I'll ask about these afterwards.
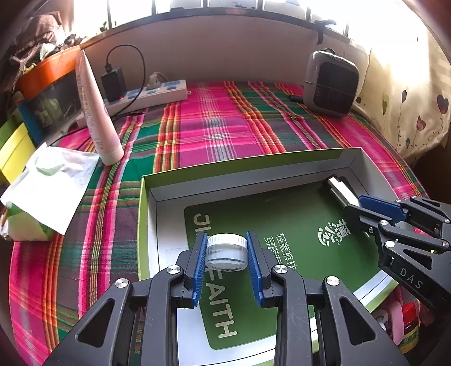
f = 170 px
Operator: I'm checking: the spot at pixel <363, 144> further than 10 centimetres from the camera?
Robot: yes
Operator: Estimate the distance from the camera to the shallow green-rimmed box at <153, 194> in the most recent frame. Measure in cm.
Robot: Around 14.3 centimetres.
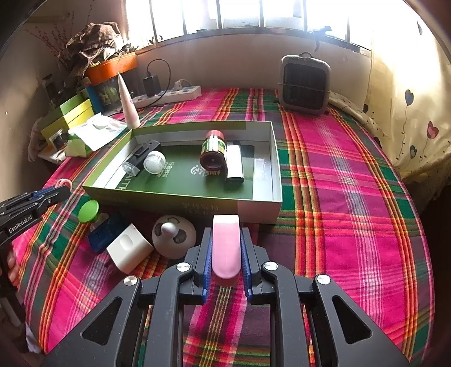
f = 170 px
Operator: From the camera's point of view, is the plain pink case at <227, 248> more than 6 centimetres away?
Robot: yes
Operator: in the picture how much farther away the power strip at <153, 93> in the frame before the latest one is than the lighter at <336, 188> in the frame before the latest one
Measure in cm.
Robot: 12.6 centimetres.
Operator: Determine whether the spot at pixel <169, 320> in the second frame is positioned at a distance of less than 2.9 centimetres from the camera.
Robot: no
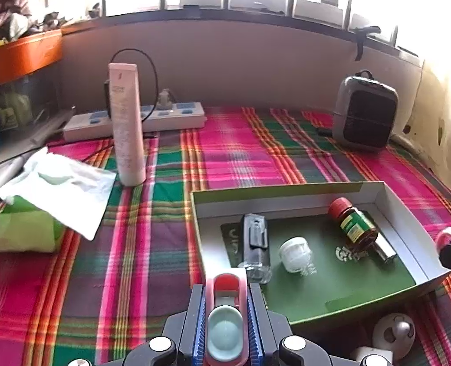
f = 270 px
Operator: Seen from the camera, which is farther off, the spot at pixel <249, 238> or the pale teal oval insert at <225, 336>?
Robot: The spot at pixel <249, 238> is further away.
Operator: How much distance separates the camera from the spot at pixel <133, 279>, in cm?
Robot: Estimated at 20.7 centimetres.
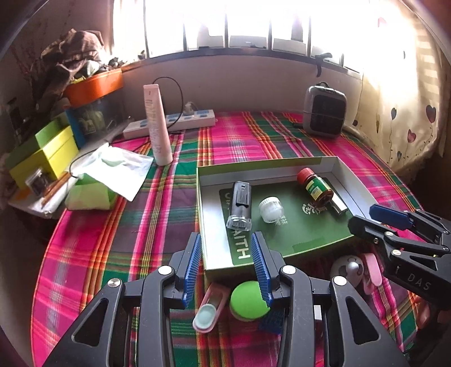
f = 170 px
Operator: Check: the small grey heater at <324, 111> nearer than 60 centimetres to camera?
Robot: yes
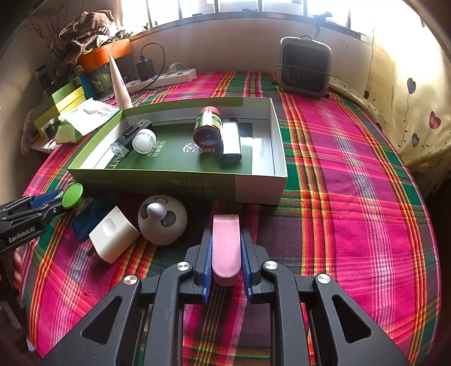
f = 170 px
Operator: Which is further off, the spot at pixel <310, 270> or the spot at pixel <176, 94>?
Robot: It's the spot at pixel <176, 94>.
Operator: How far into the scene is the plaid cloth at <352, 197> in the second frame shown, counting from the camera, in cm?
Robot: 17.2 centimetres, roughly.
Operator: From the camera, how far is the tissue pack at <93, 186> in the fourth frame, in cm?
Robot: It's 19.4 centimetres away.
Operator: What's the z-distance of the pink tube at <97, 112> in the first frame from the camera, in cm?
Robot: Depth: 13.1 centimetres.
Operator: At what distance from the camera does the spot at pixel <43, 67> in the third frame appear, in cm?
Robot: It's roughly 43.5 centimetres from the lens.
